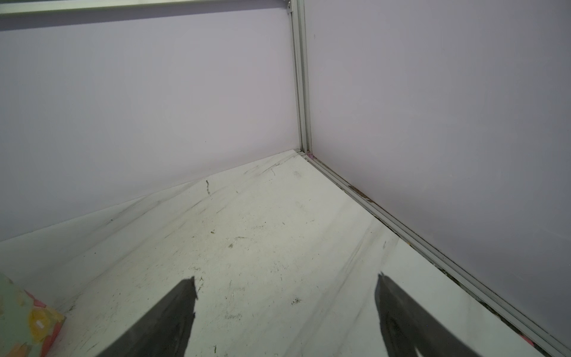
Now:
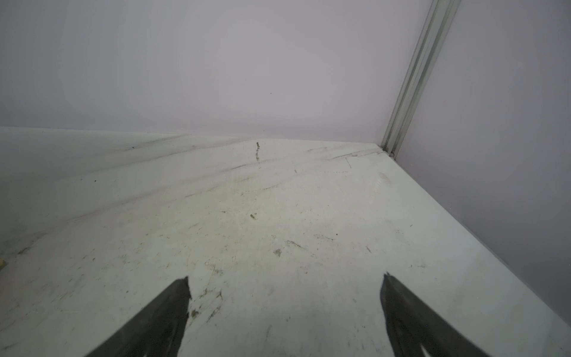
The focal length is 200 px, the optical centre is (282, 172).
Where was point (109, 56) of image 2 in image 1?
[70, 159]
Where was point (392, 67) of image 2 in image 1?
[284, 96]
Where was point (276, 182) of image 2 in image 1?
[224, 205]
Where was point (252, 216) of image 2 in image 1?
[212, 232]
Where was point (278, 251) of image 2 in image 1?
[231, 245]
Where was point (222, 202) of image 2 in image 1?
[190, 231]
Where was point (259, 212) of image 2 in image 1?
[216, 228]
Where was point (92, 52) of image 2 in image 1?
[54, 162]
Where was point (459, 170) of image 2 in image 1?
[339, 152]
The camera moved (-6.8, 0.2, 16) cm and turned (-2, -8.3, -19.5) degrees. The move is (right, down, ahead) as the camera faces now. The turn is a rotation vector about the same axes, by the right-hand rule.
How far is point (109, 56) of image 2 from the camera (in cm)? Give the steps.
Same point in image 1: (70, 159)
Lens distortion: small, but non-square pixels can throw off triangulation
Depth by eye ≈ 35.6 cm
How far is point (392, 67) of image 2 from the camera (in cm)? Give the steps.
Same point in image 1: (284, 96)
Lens distortion: small, but non-square pixels can throw off triangulation
Depth by eye ≈ 42.1 cm
